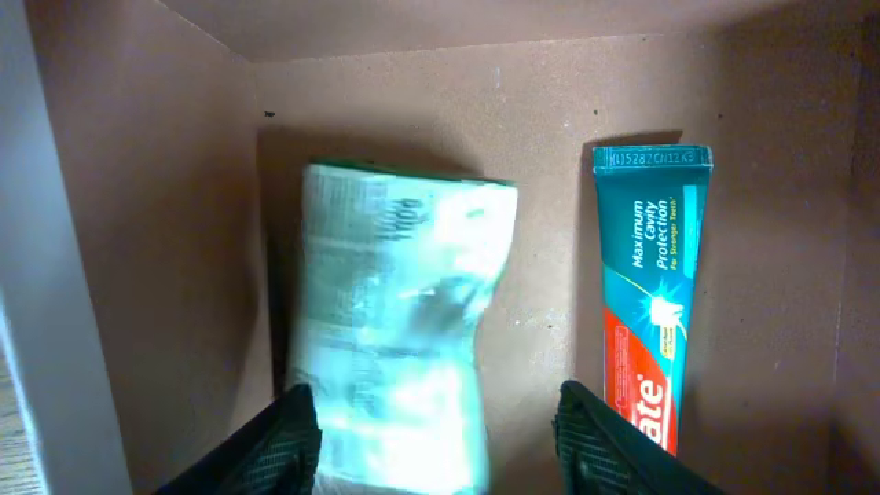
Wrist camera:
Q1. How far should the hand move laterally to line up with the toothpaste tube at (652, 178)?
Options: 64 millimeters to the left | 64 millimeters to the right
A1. 64 millimeters to the right

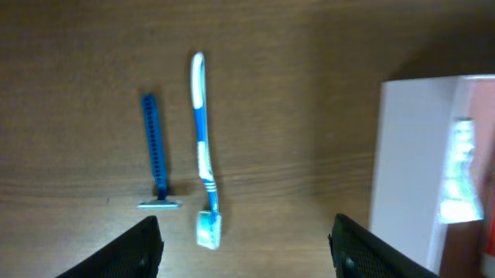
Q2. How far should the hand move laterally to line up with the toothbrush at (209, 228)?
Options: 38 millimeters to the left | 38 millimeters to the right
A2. 38 millimeters to the left

